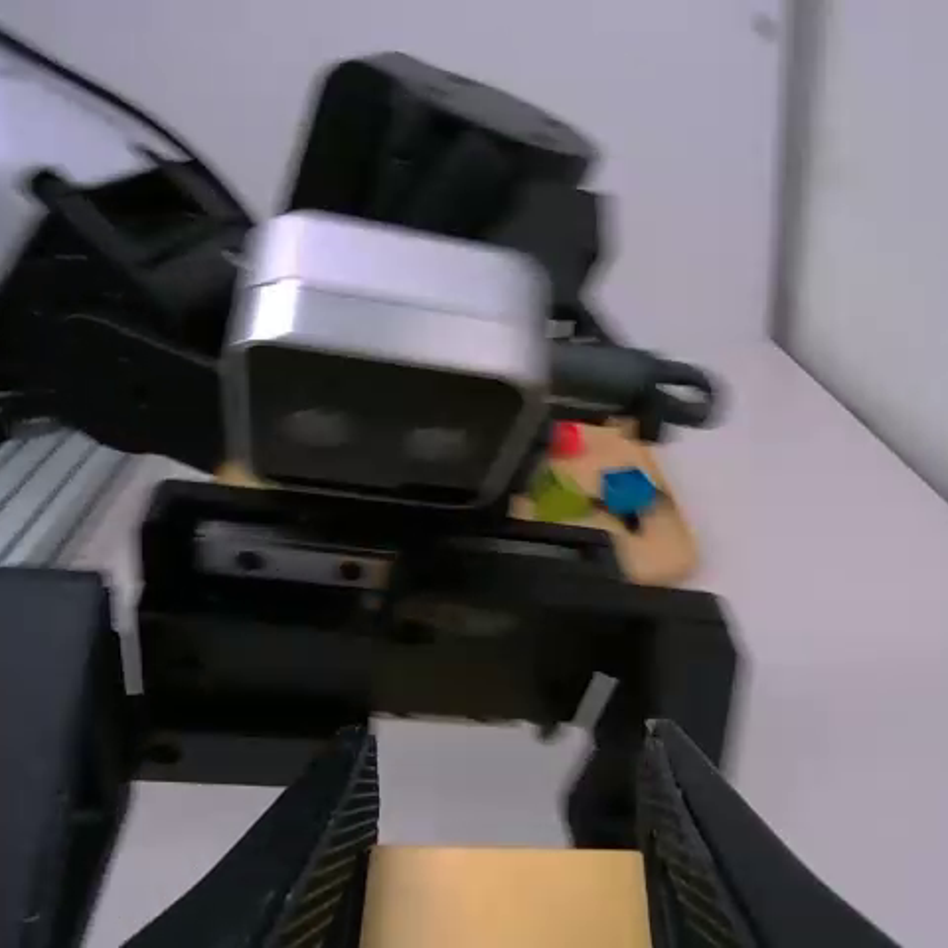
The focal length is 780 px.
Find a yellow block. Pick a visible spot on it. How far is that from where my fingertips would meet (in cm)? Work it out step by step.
Where the fingertips would meet: at (505, 767), depth ≈ 9.5 cm
Yellow block: at (504, 901), depth ≈ 8.4 cm
Ahead = object depth − fingertip depth = 8.4 − 9.5 = -1.1 cm
Right of the fingertips ≈ 0.0 cm
Down from the fingertips ≈ 1.1 cm
Distance = √(ahead² + right² + down²) = √((-1.1)² + 0.0² + 1.1²) = 1.6 cm
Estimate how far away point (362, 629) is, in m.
0.159
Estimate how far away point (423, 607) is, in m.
0.148
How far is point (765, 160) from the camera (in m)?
0.787
